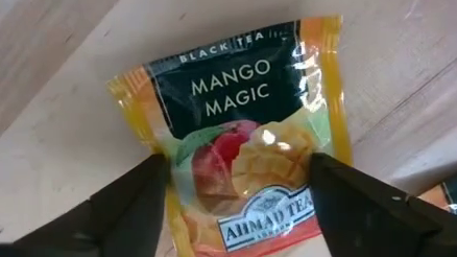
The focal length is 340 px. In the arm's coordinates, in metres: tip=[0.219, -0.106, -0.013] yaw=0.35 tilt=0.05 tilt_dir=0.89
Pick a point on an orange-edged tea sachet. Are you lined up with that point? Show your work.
Orange-edged tea sachet: pixel (236, 138)
Going straight down, the gripper lands at: (244, 171)
Offset right in the picture ≈ -0.005 m
Offset up in the picture ≈ 0.017 m
Picture right, in the arm's axes = (cos(yaw), sin(yaw)) = (cos(0.35), sin(0.35)) = (0.939, 0.343)
Picture up, in the arm's axes = (-sin(yaw), cos(yaw)) = (-0.343, 0.939)
Move = offset right * picture right + offset up * picture up = -0.005 * (0.939, 0.343) + 0.017 * (-0.343, 0.939) = (-0.011, 0.014) m
New position = tip + move = (0.219, -0.106) + (-0.011, 0.014) = (0.208, -0.092) m
Length of the move = sqrt((-0.011)^2 + 0.014^2) = 0.018 m
Lined up (within 0.02 m)? 0.018 < 0.02, so yes
